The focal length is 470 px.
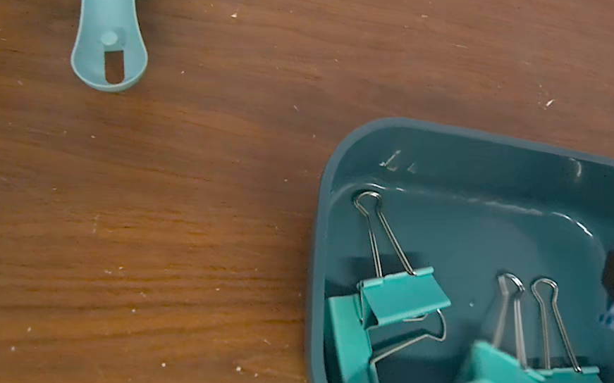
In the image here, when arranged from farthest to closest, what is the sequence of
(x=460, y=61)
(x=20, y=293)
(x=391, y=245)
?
1. (x=460, y=61)
2. (x=391, y=245)
3. (x=20, y=293)

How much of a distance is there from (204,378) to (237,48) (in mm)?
193

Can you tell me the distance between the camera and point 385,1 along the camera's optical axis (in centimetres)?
37.0

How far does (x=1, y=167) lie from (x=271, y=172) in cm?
15.0

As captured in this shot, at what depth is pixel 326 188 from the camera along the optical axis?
242mm

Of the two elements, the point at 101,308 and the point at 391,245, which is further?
the point at 391,245

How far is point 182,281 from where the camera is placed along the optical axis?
11.04 inches

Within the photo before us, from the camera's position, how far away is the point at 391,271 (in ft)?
1.01

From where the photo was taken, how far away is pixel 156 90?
303 mm

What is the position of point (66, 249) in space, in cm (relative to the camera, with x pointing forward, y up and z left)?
(27.1, -2.8, 13.0)

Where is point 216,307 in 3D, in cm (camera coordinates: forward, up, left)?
(28.1, -6.0, 5.0)

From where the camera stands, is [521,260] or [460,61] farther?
[460,61]

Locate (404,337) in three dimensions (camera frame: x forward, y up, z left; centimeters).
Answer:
(29.8, -8.2, -6.1)

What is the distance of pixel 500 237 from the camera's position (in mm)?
333

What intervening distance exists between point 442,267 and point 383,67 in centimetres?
14.3

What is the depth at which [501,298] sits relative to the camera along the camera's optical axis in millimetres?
320

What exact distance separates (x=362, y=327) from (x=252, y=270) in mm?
71

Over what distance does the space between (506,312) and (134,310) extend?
231mm

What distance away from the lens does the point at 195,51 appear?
31.7cm

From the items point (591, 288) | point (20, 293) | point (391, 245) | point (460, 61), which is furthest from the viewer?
point (460, 61)

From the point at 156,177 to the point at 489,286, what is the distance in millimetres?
225

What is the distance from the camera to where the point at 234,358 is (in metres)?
0.28

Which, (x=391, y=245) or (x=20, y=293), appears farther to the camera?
(x=391, y=245)
